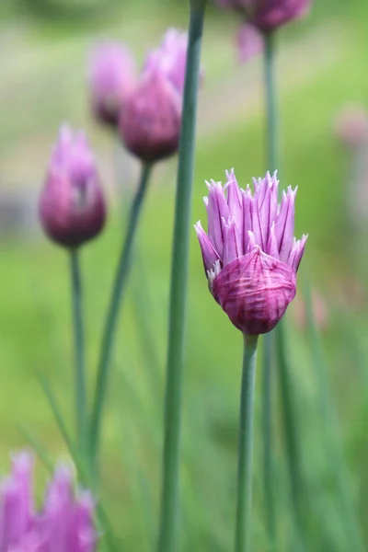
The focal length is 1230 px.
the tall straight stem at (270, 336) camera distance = 21 centimeters
